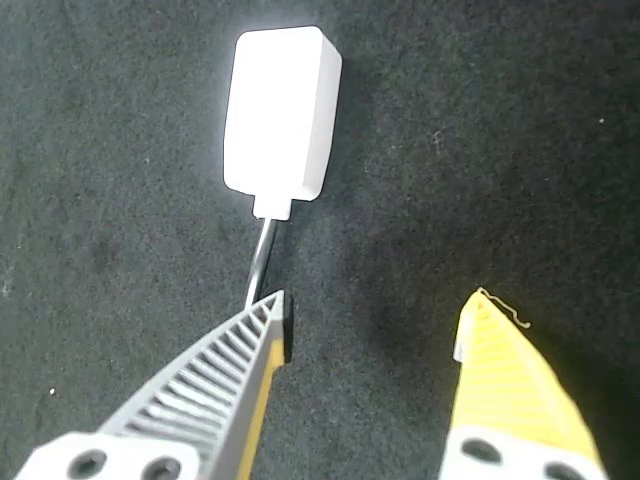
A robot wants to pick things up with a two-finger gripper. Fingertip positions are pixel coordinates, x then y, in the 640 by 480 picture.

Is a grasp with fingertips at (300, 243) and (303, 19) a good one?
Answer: Yes

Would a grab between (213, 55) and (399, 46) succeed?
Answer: Yes

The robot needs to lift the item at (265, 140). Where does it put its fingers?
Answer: [[219, 131], [363, 137]]

